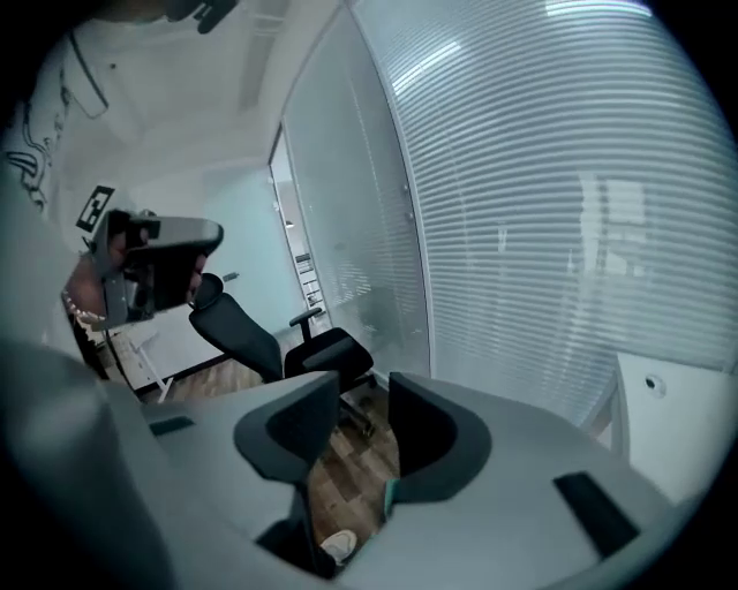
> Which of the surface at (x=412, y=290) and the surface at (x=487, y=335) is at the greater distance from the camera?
Looks like the surface at (x=412, y=290).
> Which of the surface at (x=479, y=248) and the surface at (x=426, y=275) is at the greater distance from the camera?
Looks like the surface at (x=426, y=275).
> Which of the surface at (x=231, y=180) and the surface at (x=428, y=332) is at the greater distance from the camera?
Looks like the surface at (x=231, y=180).
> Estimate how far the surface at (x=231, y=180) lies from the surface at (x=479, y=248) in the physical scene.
Approximately 253.4 cm.
